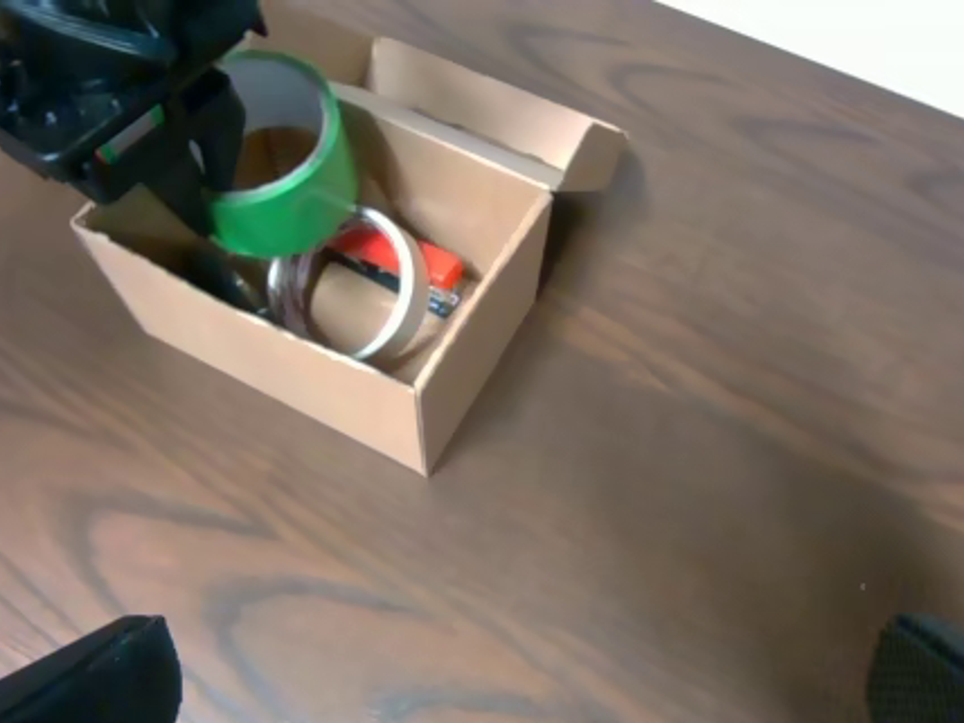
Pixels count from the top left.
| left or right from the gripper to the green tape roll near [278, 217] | left |
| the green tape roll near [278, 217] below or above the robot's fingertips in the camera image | above |
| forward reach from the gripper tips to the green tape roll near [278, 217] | 27 centimeters |
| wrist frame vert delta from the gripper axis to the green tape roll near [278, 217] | 1 centimeter up |
